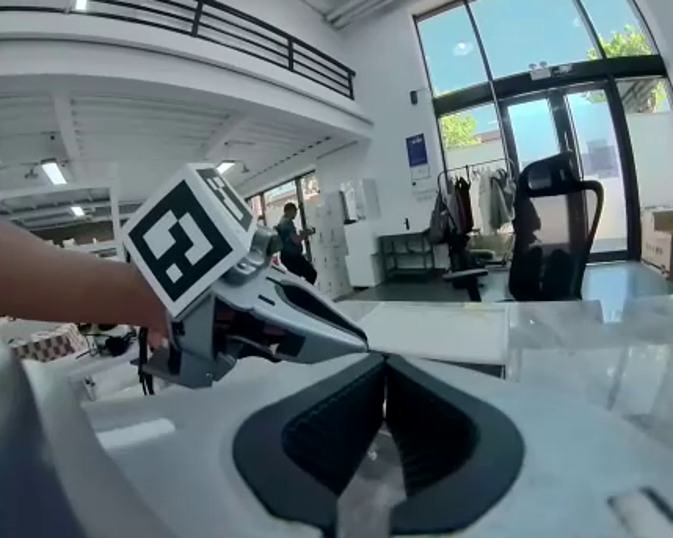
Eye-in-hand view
Distance of the spot at pixel (422, 232) from the lens?
Answer: It's roughly 10.0 ft from the lens.
how far away is the spot at pixel (422, 232) from the spot at pixel (446, 98)
Answer: approx 6.8 ft
Determine whether the spot at pixel (298, 141) or the spot at pixel (446, 98) is closer to the camera.
Answer: Should be the spot at pixel (446, 98).
Report the depth value at the spot at pixel (212, 130).
Answer: Maybe 9.5 ft.
Under 30 ft from the camera, the spot at pixel (278, 179)?
Answer: yes
Judging by depth only, is the spot at pixel (320, 267) nearer to the viewer than the spot at pixel (416, 195)?
Answer: no
